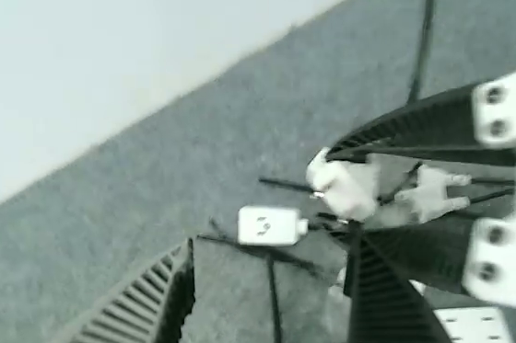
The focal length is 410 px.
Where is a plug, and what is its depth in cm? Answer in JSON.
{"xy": [263, 224], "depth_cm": 34.3}
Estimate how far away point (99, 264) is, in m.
0.380
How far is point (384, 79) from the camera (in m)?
0.470
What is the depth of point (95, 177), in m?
0.462
